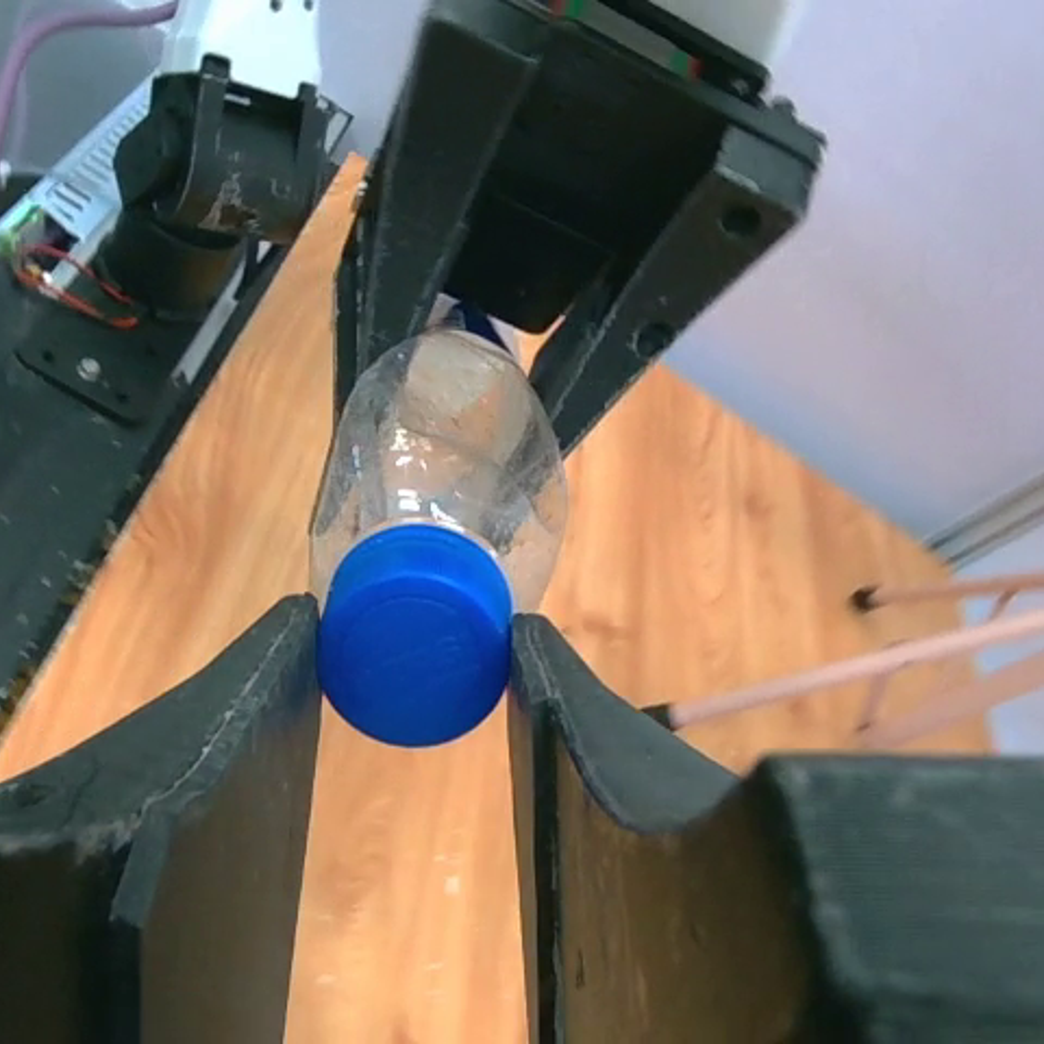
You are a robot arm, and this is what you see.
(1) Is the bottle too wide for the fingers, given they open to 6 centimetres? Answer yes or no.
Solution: No
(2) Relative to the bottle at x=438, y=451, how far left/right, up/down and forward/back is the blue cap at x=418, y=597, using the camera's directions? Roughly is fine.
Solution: 0 centimetres left, then 2 centimetres down, then 4 centimetres back
